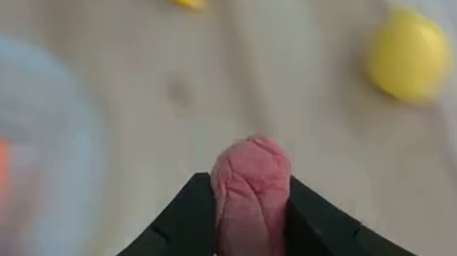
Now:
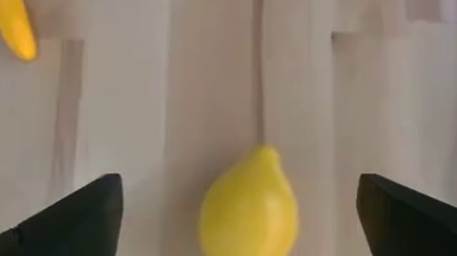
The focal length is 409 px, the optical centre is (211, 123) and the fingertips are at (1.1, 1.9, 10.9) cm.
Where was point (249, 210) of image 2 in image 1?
[408, 36]
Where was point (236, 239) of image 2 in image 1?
[405, 53]
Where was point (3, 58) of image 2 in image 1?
[170, 11]
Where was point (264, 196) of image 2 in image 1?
[417, 27]
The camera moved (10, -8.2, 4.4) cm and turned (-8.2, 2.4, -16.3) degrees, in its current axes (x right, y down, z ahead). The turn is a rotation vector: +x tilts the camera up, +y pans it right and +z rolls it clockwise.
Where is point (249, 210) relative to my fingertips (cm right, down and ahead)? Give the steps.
Match in image 1: (408, 36)
Lens distortion: small
Without the rotation = (408, 36) rotated by (8.2, -2.4, 16.3) degrees = (418, 34)
Disparity in y = 34 − 210 = -176 px
Pixels from centre = 34 − 123 = -89 px
Depth = (focal length × move down − pixels from centre × move ahead) ÷ disparity = (409 × (-8.2) − (-89) × 4.4) ÷ (-176) = (-3353.8 − (-391.6)) ÷ (-176) = -2962.2 ÷ (-176) = 16.8 cm
Right of the camera = (x − centre x) × depth ÷ focal length = (249 − 211) × 16.8 ÷ 409 = 1.6 cm
Down from the camera = (y − centre y) × depth ÷ focal length = (210 − 123) × 16.8 ÷ 409 = 3.6 cm
Offset = (right, down, depth) − fingertips = (1.6, 3.6, 16.8) − (1.1, 1.9, 10.9) = (0.5, 1.7, 5.9) cm
Is that point where the fingertips would close? no
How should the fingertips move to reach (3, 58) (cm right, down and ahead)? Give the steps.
Match in image 1: (170, 11)
Lens distortion: small
Without the rotation = (170, 11) rotated by (8.2, -2.4, 16.3) degrees = (194, -65)
Disparity in x = 194 − 3 = 191 px
Pixels from centre = 194 − 211 = -17 px
Depth = (focal length × move right − pixels from centre × move ahead) ÷ disparity = (409 × 10 − (-17) × 4.4) ÷ 191 = (4090 − (-74.8)) ÷ 191 = 4164.8 ÷ 191 = 21.8 cm
Right of the camera = (x − centre x) × depth ÷ focal length = (3 − 211) × 21.8 ÷ 409 = -11.1 cm
Down from the camera = (y − centre y) × depth ÷ focal length = (58 − 123) × 21.8 ÷ 409 = -3.5 cm
Offset = (right, down, depth) − fingertips = (-11.1, -3.5, 21.8) − (1.1, 1.9, 10.9) = (-12.2, -5.4, 10.9) cm
Is that point where the fingertips would close? no
